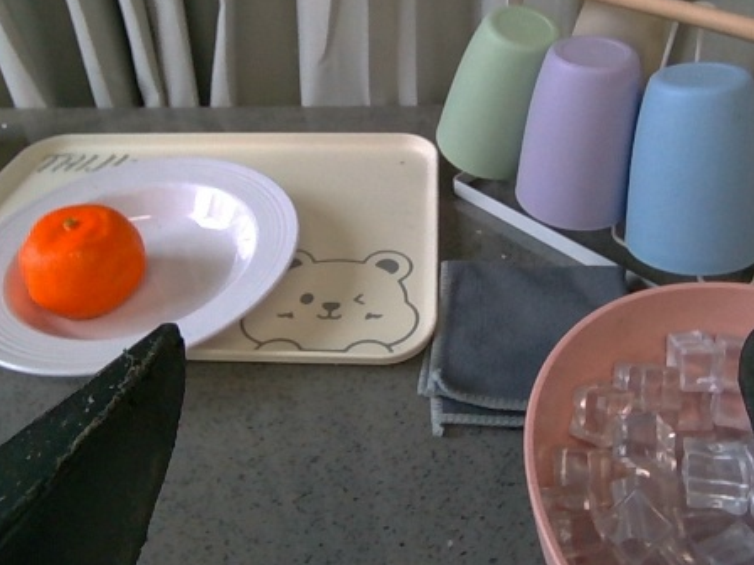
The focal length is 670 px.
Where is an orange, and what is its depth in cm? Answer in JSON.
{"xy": [81, 261], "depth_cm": 40.0}
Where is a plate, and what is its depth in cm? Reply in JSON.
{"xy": [231, 241], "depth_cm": 47.8}
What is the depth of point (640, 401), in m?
0.297
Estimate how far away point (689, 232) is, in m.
0.363
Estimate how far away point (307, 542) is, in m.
0.306
